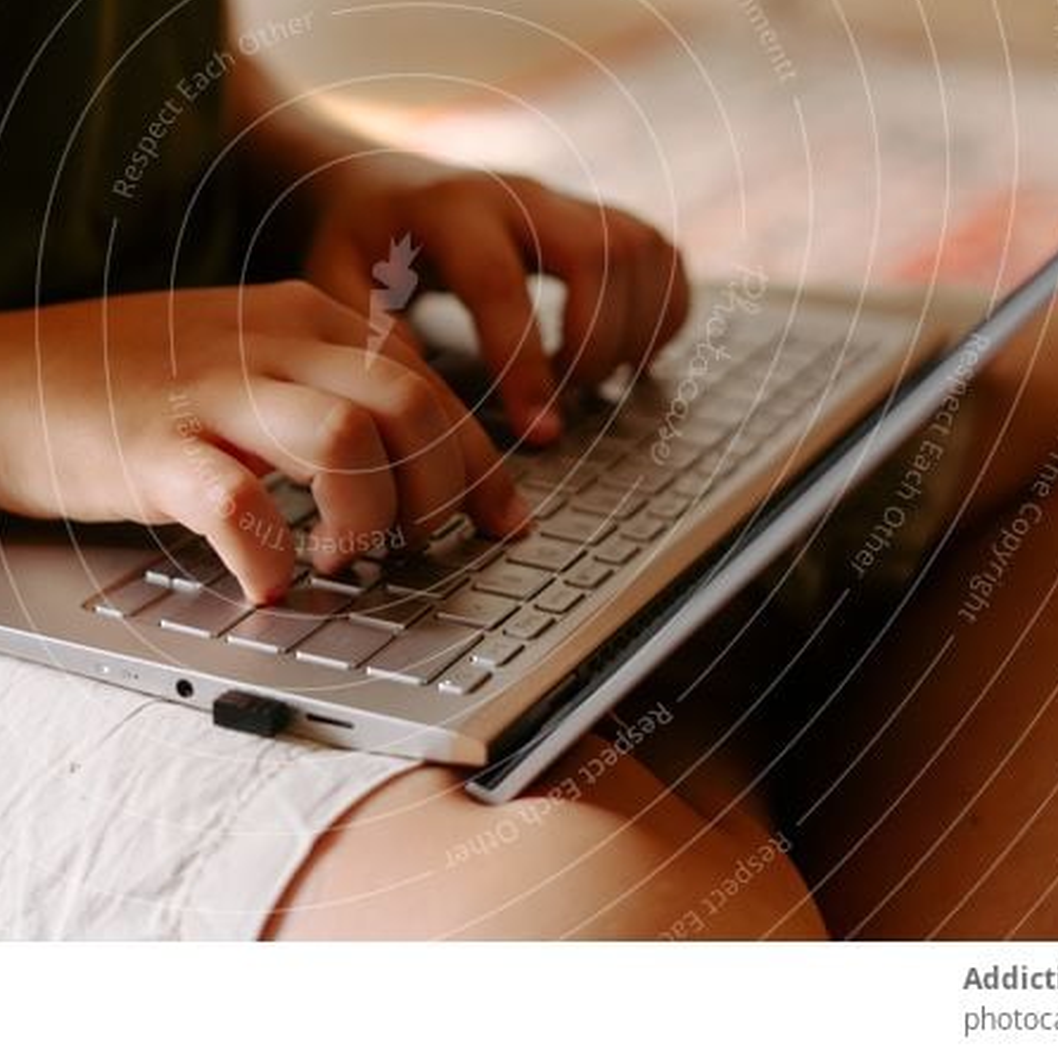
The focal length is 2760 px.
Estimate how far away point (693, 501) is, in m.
0.908
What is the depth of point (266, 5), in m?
1.043
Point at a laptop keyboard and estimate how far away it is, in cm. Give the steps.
Position in the image: (530, 572)
Endpoints: (174, 651), (864, 359)
Size in pixels = sqrt((864 - 174)^2 + (651 - 359)^2) = 749 px
Real size: about 23.5 cm
Distance = focal length * real size / size in pixels = 2760 * 23.5 / 749 = 86.6 cm
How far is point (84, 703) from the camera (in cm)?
81.8
